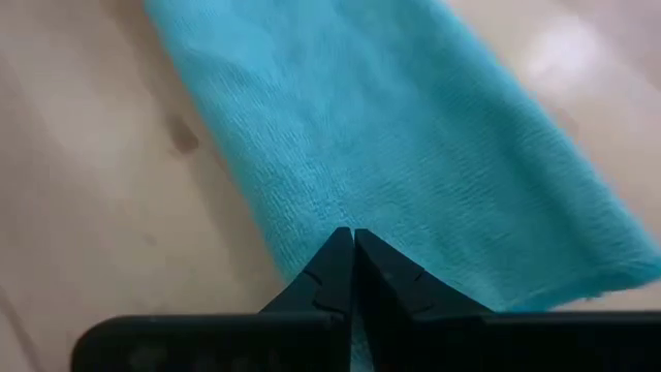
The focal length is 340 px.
- point column 548, row 326 depth from viewpoint: 3.5 cm
- point column 450, row 68 camera depth: 13.4 cm
- distance between point column 548, row 326 and point column 170, row 81: 15.5 cm
